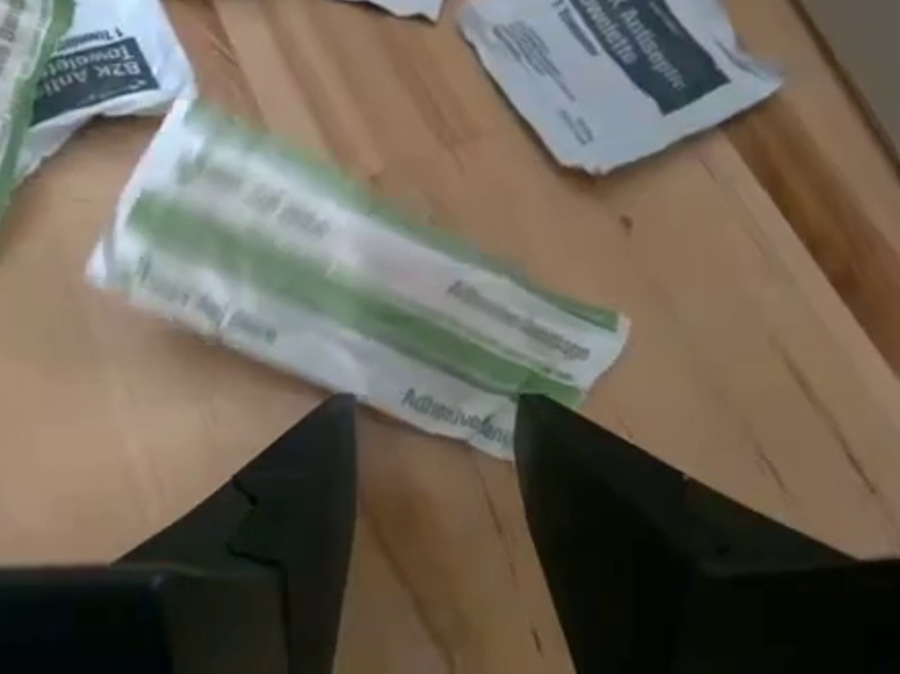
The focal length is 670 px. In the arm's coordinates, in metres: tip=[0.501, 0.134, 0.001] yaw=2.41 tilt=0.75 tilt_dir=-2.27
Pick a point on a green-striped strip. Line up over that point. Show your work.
Green-striped strip: at (190, 235)
Where the gripper would land: (444, 420)
Gap right in the picture ≈ -0.041 m
Gap up in the picture ≈ 0.028 m
Picture right, in the arm's axes = (cos(yaw), sin(yaw)) = (cos(2.41), sin(2.41)) = (-0.744, 0.668)
Picture up, in the arm's axes = (-sin(yaw), cos(yaw)) = (-0.668, -0.744)
Move = gap right × picture right + gap up × picture up = -0.041 × (-0.744, 0.668) + 0.028 × (-0.668, -0.744) = (0.012, -0.048) m
Goal = tip + move = (0.501, 0.134) + (0.012, -0.048) = (0.513, 0.086) m
Distance to move = √(0.012² + (-0.048)²) = 0.049 m
Lined up to begin with (within 0.02 m)? 0.049 ≥ 0.02, so no
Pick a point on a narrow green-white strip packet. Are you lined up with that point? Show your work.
Narrow green-white strip packet: at (253, 245)
Where the gripper would land: (444, 420)
Gap right in the picture ≈ -0.031 m
Gap up in the picture ≈ 0.026 m
Picture right, in the arm's axes = (cos(yaw), sin(yaw)) = (cos(2.41), sin(2.41)) = (-0.744, 0.668)
Picture up, in the arm's axes = (-sin(yaw), cos(yaw)) = (-0.668, -0.744)
Move = gap right × picture right + gap up × picture up = -0.031 × (-0.744, 0.668) + 0.026 × (-0.668, -0.744) = (0.006, -0.040) m
Goal = tip + move = (0.501, 0.134) + (0.006, -0.040) = (0.507, 0.094) m
Distance to move = √(0.006² + (-0.040)²) = 0.040 m
Lined up (within 0.02 m)? 0.040 ≥ 0.02, so no
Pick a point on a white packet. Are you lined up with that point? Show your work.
White packet: at (605, 44)
Where the gripper would land: (444, 420)
Gap right in the picture ≈ 0.038 m
Gap up in the picture ≈ 0.081 m
Picture right, in the arm's axes = (cos(yaw), sin(yaw)) = (cos(2.41), sin(2.41)) = (-0.744, 0.668)
Picture up, in the arm's axes = (-sin(yaw), cos(yaw)) = (-0.668, -0.744)
Move = gap right × picture right + gap up × picture up = 0.038 × (-0.744, 0.668) + 0.081 × (-0.668, -0.744) = (-0.082, -0.035) m
Goal = tip + move = (0.501, 0.134) + (-0.082, -0.035) = (0.419, 0.099) m
Distance to move = √((-0.082)² + (-0.035)²) = 0.089 m
Lined up (within 0.02 m)? 0.089 ≥ 0.02, so no
